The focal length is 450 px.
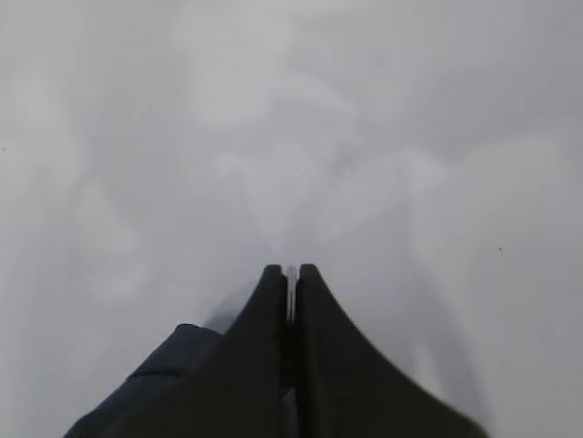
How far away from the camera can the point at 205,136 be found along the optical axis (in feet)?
0.938

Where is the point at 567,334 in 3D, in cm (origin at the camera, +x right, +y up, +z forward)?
(11.8, -5.7, 19.4)

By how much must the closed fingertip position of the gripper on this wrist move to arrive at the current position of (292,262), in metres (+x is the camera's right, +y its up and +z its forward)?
(0.001, -0.008, 0.127)

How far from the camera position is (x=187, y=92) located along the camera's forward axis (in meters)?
0.297

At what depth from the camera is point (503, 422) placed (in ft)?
0.651

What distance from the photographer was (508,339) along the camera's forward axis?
7.94 inches

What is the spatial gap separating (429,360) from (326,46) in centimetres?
18.1

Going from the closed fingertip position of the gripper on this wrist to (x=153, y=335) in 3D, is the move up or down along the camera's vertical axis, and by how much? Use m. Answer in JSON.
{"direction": "down", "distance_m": 0.057}

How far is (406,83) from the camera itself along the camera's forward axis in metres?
0.244

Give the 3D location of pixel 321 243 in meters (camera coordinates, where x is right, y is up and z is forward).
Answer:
(0.015, -0.022, 0.244)

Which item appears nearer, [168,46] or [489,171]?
[489,171]

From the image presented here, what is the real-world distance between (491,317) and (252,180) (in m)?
0.146

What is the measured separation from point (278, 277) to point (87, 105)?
0.278 m

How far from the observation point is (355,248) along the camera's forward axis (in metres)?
0.235

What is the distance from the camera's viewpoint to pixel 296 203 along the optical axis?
0.254 meters

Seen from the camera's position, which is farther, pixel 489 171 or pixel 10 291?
pixel 10 291

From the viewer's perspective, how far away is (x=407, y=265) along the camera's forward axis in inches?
8.79

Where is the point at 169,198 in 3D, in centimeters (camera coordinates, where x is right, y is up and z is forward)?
(-7.9, 0.3, 28.7)

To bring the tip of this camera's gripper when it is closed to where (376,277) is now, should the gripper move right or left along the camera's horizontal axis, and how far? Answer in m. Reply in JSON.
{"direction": "right", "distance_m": 0.044}

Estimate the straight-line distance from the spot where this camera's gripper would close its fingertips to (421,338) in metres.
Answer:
0.120

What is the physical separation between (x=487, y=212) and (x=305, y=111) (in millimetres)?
114

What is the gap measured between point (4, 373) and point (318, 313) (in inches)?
12.52

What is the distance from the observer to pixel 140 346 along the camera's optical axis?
281 mm

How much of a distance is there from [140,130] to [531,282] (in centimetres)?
25.0

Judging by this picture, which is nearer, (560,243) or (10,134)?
(560,243)
